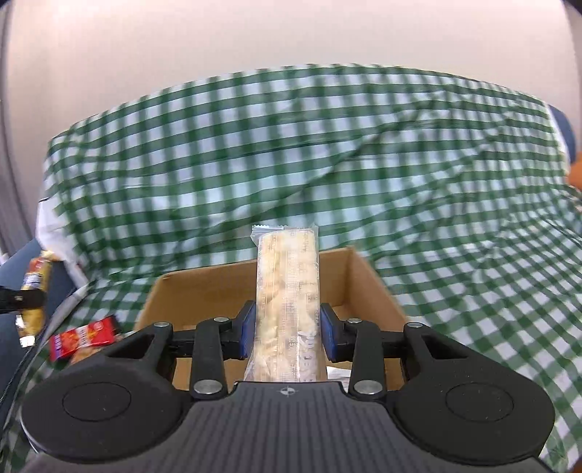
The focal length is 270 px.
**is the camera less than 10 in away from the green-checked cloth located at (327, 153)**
no

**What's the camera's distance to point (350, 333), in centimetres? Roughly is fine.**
10 cm

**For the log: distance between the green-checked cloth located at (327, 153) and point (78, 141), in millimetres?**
643 mm

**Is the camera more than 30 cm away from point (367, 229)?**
yes

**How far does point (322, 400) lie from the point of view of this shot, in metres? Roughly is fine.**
0.05 m

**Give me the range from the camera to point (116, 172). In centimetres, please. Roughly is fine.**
53 cm

